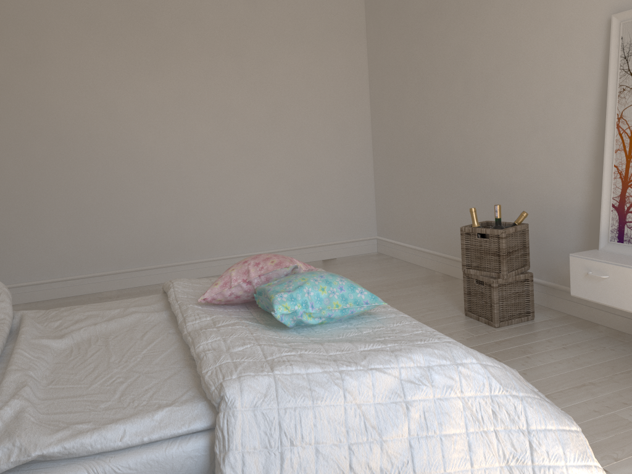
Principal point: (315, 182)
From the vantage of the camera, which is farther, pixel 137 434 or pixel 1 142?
pixel 1 142

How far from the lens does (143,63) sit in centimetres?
438

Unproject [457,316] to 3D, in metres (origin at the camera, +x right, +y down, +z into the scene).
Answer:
(0.83, 0.79, 3.21)

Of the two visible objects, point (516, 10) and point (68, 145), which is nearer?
point (516, 10)

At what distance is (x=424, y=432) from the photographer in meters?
1.29

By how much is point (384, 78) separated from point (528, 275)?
2413mm

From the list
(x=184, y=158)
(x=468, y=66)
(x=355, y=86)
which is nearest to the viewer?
(x=468, y=66)

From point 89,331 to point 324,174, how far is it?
11.1 feet

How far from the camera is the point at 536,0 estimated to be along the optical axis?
3.18 metres

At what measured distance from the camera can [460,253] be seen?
4.05m

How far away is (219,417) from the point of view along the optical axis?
45.7 inches

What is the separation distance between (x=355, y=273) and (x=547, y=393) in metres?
2.31

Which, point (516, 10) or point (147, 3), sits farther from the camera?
point (147, 3)

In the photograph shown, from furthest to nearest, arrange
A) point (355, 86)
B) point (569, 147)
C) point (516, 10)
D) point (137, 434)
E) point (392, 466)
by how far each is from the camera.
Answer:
point (355, 86), point (516, 10), point (569, 147), point (392, 466), point (137, 434)

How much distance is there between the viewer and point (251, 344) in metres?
1.40

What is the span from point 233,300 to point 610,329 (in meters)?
2.09

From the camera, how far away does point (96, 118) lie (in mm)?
4269

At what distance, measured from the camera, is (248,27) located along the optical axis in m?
4.70

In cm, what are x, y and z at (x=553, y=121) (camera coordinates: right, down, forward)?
(136, -35, 313)

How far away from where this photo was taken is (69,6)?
13.7ft

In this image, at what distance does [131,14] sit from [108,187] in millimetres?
1387

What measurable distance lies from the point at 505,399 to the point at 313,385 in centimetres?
51

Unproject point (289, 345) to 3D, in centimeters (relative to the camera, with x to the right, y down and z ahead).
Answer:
(-7, 43, 141)
